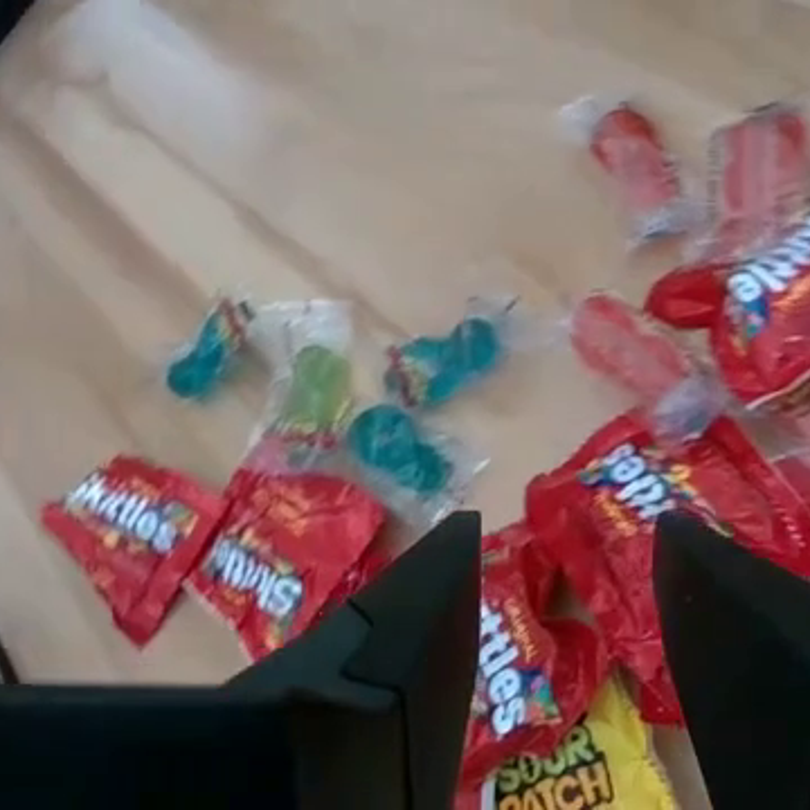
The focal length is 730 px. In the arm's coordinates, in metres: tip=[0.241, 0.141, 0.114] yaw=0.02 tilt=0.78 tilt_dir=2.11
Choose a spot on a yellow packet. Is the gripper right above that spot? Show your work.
Yellow packet: pixel (568, 772)
Going straight down, the gripper lands at: (723, 580)
Error right in the image ~ -0.044 m
Error up in the image ~ -0.053 m
Image right, in the arm's axes = (cos(yaw), sin(yaw)) = (cos(0.02), sin(0.02)) = (1.000, 0.020)
Image up, in the arm's axes = (-sin(yaw), cos(yaw)) = (-0.020, 1.000)
Move = error right * image right + error up * image up = -0.044 * (1.000, 0.020) + (-0.053) * (-0.020, 1.000) = (-0.043, -0.054) m
Goal = tip + move = (0.241, 0.141) + (-0.043, -0.054) = (0.198, 0.087) m
Length of the move = sqrt((-0.043)**2 + (-0.054)**2) = 0.069 m
Lined up (within 0.02 m)? 0.069 >= 0.02, so no
